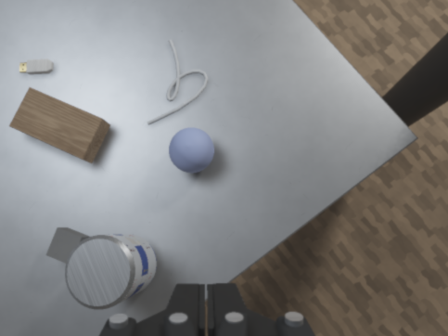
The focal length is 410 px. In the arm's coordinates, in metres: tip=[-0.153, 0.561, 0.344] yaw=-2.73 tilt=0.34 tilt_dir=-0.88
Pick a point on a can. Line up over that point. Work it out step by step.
Can: pixel (109, 269)
Where the gripper would land: (235, 251)
Offset right in the picture ~ -0.124 m
Offset up in the picture ~ -0.011 m
Picture right, in the arm's axes = (cos(yaw), sin(yaw)) = (cos(-2.73), sin(-2.73)) = (-0.916, -0.400)
Picture up, in the arm's axes = (-sin(yaw), cos(yaw)) = (0.400, -0.916)
Move = offset right * picture right + offset up * picture up = -0.124 * (-0.916, -0.400) + (-0.011) * (0.400, -0.916) = (0.109, 0.060) m
Target = tip + move = (-0.153, 0.561) + (0.109, 0.060) = (-0.044, 0.621) m
Distance to move = sqrt(0.109**2 + 0.060**2) = 0.124 m
Lined up already (within 0.02 m)? 0.124 >= 0.02, so no
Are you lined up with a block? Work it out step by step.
Block: pixel (64, 243)
Where the gripper would land: (235, 251)
Offset right in the picture ~ -0.208 m
Offset up in the picture ~ 0.012 m
Picture right, in the arm's axes = (cos(yaw), sin(yaw)) = (cos(-2.73), sin(-2.73)) = (-0.916, -0.400)
Picture up, in the arm's axes = (-sin(yaw), cos(yaw)) = (0.400, -0.916)
Move = offset right * picture right + offset up * picture up = -0.208 * (-0.916, -0.400) + 0.012 * (0.400, -0.916) = (0.195, 0.072) m
Target = tip + move = (-0.153, 0.561) + (0.195, 0.072) = (0.042, 0.633) m
Distance to move = sqrt(0.195**2 + 0.072**2) = 0.208 m
Lined up (within 0.02 m)? 0.208 >= 0.02, so no
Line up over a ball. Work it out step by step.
Ball: pixel (191, 149)
Where the gripper would land: (235, 251)
Offset right in the picture ~ -0.047 m
Offset up in the picture ~ 0.120 m
Picture right, in the arm's axes = (cos(yaw), sin(yaw)) = (cos(-2.73), sin(-2.73)) = (-0.916, -0.400)
Picture up, in the arm's axes = (-sin(yaw), cos(yaw)) = (0.400, -0.916)
Move = offset right * picture right + offset up * picture up = -0.047 * (-0.916, -0.400) + 0.120 * (0.400, -0.916) = (0.091, -0.091) m
Target = tip + move = (-0.153, 0.561) + (0.091, -0.091) = (-0.062, 0.470) m
Distance to move = sqrt(0.091**2 + (-0.091)**2) = 0.129 m
Lined up already (within 0.02 m)? 0.129 >= 0.02, so no
